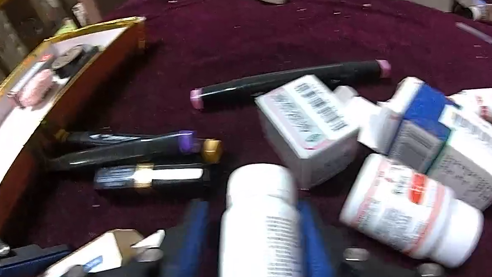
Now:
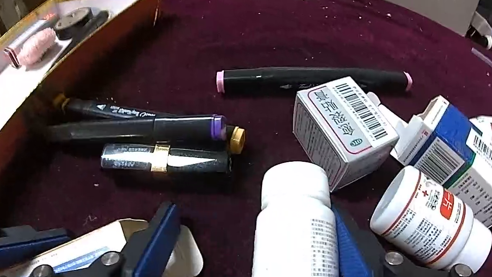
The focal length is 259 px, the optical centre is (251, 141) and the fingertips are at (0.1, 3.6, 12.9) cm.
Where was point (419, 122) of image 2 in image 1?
[385, 108]
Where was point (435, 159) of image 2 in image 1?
[409, 143]
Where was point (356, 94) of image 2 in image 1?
[313, 91]
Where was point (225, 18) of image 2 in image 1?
[206, 36]
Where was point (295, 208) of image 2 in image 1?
[255, 207]
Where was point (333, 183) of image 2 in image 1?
[302, 180]
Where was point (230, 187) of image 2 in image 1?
[211, 194]
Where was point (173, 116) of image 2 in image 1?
[153, 137]
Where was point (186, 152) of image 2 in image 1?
[169, 167]
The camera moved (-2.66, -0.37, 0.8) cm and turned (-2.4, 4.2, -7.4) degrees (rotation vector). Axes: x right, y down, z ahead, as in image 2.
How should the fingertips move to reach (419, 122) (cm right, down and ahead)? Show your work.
Match in image 1: (385, 108)
Lens distortion: too large to triangulate
Depth by eye ≈ 11.4 cm
Right of the camera ≈ 8.8 cm
Down from the camera ≈ -1.0 cm
Offset = (right, down, depth) − fingertips = (8.8, -1.0, 11.4) − (0.1, 3.6, 12.9) = (8.7, -4.6, -1.5) cm
Is that point where the fingertips would close? no
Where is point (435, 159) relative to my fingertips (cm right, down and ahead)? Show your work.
Match in image 1: (409, 143)
Lens distortion: too large to triangulate
Depth by eye ≈ 11.4 cm
Right of the camera ≈ 10.0 cm
Down from the camera ≈ 1.0 cm
Offset = (right, down, depth) − fingertips = (10.0, 1.0, 11.4) − (0.1, 3.6, 12.9) = (9.9, -2.6, -1.5) cm
Is that point where the fingertips would close? no
